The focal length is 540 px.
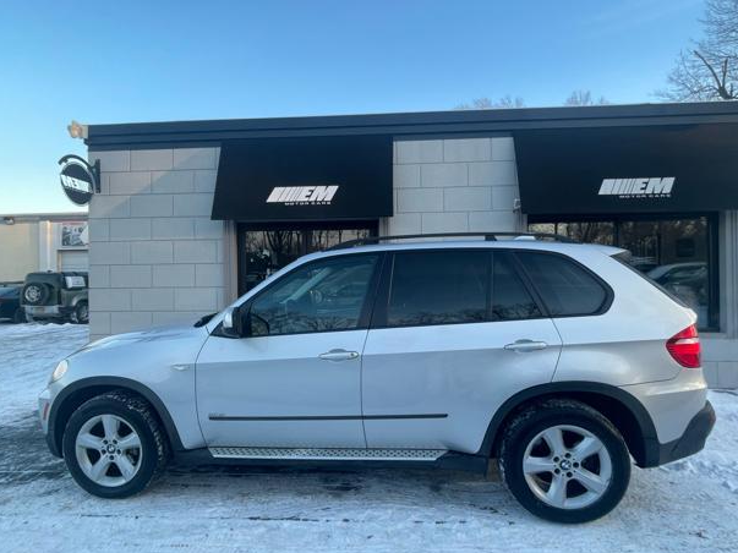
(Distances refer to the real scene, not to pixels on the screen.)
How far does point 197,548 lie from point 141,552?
330mm

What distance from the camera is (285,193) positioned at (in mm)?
7414

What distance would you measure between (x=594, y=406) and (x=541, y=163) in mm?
4400

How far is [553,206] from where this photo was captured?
7025mm

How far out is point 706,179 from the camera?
692cm

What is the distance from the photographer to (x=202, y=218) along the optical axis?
8052mm

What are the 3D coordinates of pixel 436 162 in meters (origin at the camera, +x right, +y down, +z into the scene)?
(0.97, -1.65, 7.80)

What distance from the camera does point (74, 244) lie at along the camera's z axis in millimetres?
31240

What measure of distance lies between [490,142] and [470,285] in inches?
179

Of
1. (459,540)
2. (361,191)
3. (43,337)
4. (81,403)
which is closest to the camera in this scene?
(459,540)

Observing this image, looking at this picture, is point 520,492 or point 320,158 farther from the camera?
point 320,158

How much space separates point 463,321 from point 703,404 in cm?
166

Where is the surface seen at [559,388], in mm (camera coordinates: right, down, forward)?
(1236, 724, 3511)

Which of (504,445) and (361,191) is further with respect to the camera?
(361,191)

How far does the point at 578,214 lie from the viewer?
7642 mm

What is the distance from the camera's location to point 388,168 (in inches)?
295

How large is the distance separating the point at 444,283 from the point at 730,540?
2.40 meters

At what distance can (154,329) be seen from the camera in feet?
14.4

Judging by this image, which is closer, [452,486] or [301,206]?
[452,486]

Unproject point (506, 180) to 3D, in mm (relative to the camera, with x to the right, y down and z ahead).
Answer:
(1956, -1373, 7719)

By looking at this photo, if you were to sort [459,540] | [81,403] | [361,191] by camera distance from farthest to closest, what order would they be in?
[361,191] > [81,403] > [459,540]

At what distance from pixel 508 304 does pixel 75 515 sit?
11.0 ft

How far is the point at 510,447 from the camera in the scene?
11.6ft
